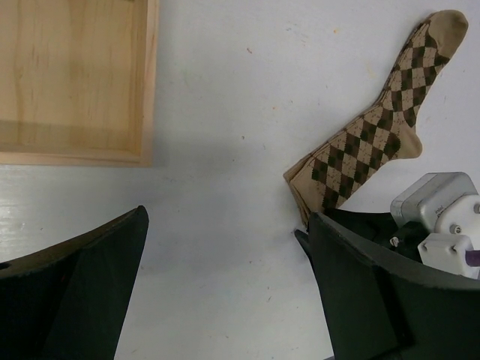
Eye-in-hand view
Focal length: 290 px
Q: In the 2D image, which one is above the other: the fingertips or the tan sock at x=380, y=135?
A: The tan sock at x=380, y=135 appears above the fingertips in the 2D image.
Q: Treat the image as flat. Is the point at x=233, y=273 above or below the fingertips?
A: In the image, the point at x=233, y=273 is below the fingertips.
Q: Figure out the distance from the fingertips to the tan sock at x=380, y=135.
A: About 10.9 inches from the tan sock at x=380, y=135.
